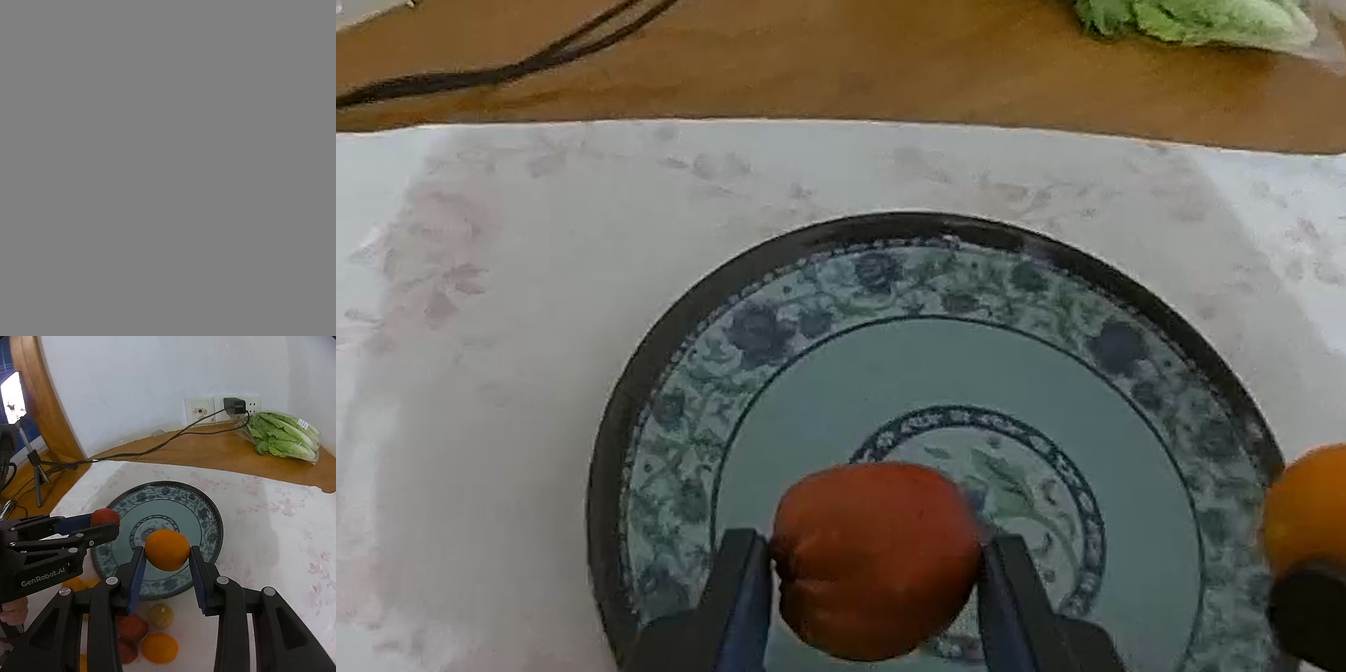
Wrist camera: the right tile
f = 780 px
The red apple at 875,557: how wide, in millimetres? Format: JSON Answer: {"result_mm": 31}
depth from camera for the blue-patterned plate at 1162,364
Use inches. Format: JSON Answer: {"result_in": 8.3}
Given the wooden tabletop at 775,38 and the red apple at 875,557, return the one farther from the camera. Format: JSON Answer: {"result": "wooden tabletop"}
